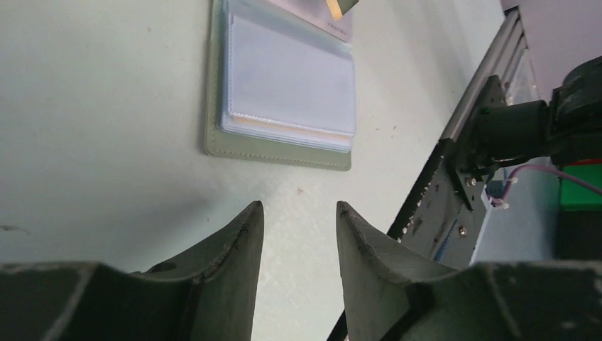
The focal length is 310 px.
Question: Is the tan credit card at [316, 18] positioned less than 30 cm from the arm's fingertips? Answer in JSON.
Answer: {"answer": true}

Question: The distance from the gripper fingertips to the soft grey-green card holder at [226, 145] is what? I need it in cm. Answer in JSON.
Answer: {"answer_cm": 4.9}

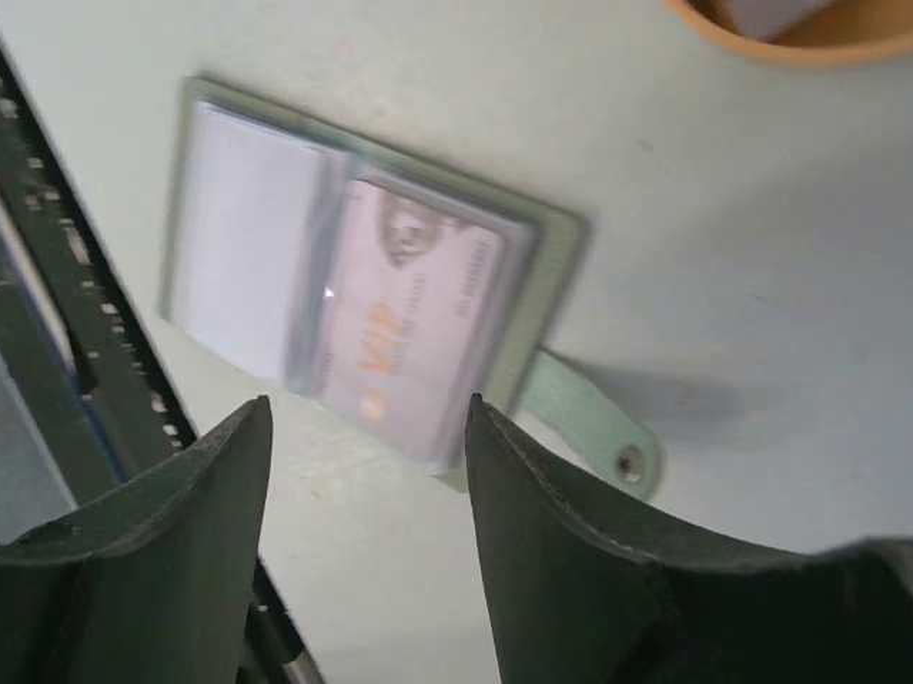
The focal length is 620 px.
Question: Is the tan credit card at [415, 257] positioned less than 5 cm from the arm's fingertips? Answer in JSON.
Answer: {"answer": false}

